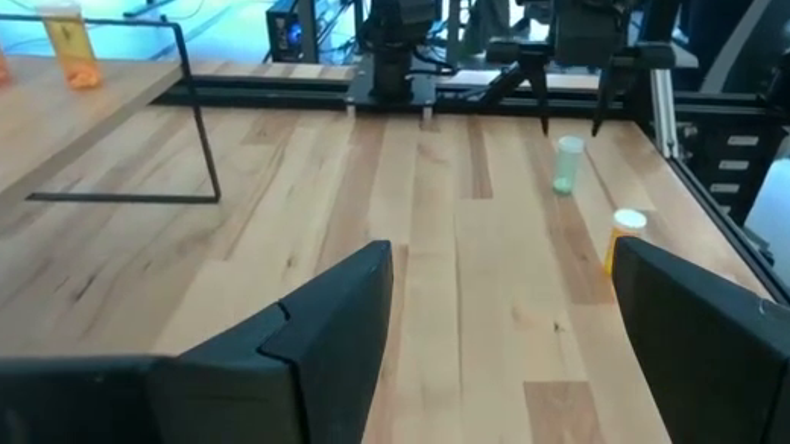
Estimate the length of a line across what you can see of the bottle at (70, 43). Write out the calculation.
Actual size: about 6.0 cm
Edges: (57, 3), (85, 88)
Size in the image = sqrt((85 - 57)^2 + (88 - 3)^2) = 89 px
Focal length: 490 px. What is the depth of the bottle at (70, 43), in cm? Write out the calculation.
Depth = focal length * actual size / size in the image = 490 * 6.0 / 89 = 33.0 cm
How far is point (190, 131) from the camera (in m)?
0.628
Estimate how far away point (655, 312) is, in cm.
8.7
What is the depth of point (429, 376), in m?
0.344
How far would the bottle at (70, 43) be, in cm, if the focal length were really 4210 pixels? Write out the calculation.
Depth = focal length * actual size / size in the image = 4210 * 6.0 / 89 = 283.8 cm
